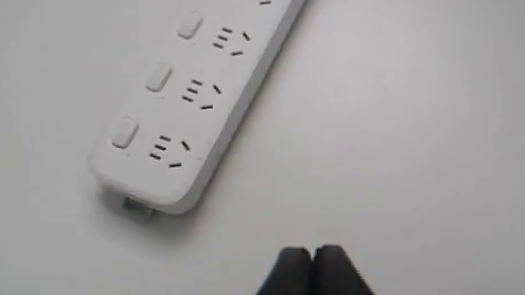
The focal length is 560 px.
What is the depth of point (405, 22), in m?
0.397
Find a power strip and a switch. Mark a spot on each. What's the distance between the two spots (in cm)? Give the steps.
Power strip: at (158, 153), depth ≈ 33.8 cm
Switch: at (156, 81), depth ≈ 35.7 cm
Difference in the image plane ≈ 4.6 cm
Depth difference = 35.7 - 33.8 = 1.9 cm
Straight-line distance = √(difference in the image plane² + depth difference²) = √(4.6² + 1.9²) = 5.0 cm
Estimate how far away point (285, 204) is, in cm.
35.4
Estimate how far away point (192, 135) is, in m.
0.342
